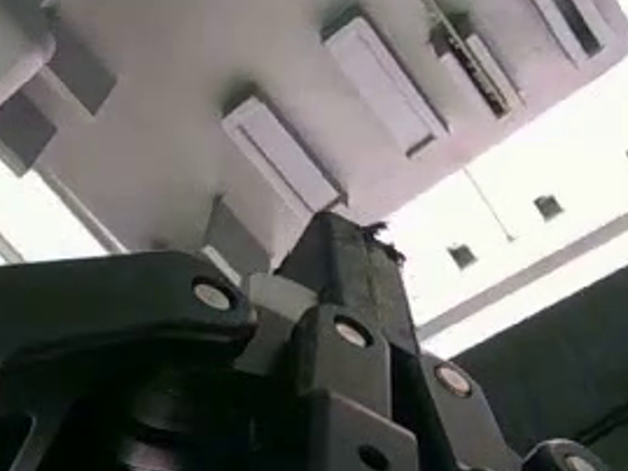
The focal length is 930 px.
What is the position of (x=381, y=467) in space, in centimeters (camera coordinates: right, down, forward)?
(0.7, 2.4, 9.2)

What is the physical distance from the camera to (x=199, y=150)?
0.363 meters

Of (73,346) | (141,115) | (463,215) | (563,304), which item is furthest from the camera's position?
(563,304)

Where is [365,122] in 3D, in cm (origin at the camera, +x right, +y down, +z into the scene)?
(1.9, -4.2, 35.6)

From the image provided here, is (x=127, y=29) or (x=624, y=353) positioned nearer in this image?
(x=127, y=29)

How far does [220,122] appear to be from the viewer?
358 mm

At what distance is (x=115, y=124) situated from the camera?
360 mm

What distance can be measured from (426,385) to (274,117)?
0.773 ft

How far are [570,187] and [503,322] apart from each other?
0.066 m

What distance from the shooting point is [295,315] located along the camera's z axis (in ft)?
0.421

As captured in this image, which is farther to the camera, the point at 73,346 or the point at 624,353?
the point at 624,353

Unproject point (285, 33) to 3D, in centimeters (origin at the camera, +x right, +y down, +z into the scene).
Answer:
(-1.1, -7.3, 34.2)

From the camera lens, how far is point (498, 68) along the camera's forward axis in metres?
0.333

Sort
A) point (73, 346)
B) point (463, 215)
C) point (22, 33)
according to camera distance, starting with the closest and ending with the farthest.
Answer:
point (73, 346) → point (22, 33) → point (463, 215)

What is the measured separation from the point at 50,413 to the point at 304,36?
0.264 meters

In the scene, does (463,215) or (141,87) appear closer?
(141,87)

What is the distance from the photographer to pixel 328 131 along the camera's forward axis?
1.176 ft

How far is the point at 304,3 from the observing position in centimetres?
33.8

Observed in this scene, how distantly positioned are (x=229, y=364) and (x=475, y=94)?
9.44 inches

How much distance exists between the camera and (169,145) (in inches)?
14.28

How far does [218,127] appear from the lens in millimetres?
359

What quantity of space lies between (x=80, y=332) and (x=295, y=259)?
72 millimetres

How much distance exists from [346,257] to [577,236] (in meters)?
0.258
